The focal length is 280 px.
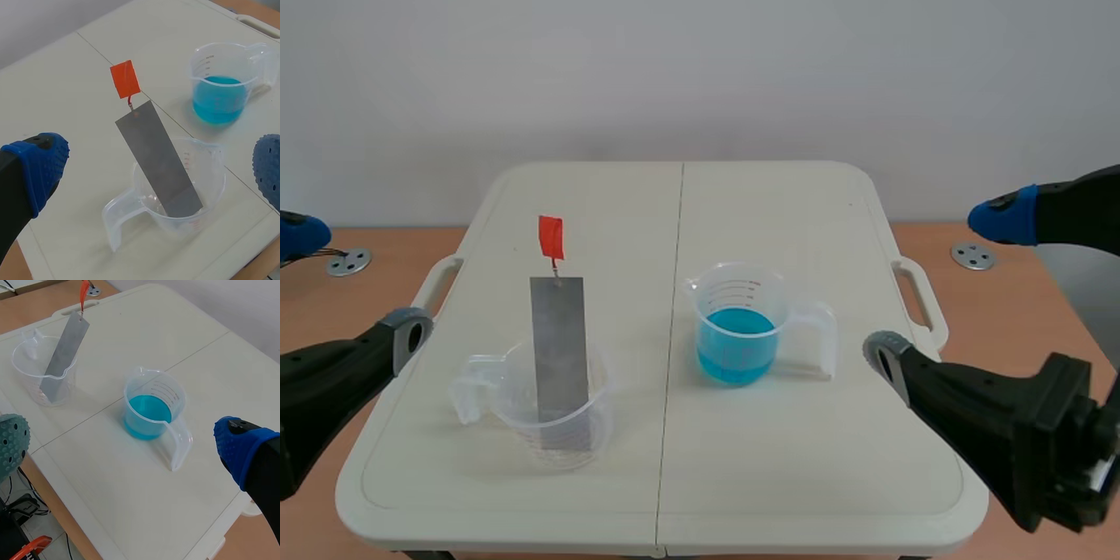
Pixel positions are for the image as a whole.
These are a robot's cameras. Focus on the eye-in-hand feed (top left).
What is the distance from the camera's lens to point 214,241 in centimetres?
31.5

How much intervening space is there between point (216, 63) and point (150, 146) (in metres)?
0.197

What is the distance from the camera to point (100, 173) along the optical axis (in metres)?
0.382

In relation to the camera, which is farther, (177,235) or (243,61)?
(243,61)

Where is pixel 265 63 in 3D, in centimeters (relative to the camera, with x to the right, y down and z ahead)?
(17.8, -10.9, 38.8)

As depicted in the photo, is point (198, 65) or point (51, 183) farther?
point (198, 65)

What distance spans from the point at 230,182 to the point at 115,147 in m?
0.165

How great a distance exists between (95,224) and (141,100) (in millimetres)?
210

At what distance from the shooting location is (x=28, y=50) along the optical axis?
0.705 m

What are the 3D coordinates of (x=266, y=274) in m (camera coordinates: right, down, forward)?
(0.222, 0.237, 0.484)

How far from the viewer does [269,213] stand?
0.324 m

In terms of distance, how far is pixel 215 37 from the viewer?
519mm

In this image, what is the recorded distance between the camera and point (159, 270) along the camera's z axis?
11.97 inches

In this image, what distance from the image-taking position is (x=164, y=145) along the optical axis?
29.6cm

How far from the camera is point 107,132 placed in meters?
0.422

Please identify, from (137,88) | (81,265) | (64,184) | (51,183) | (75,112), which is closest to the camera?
(51,183)

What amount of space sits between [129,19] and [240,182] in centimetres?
42.3
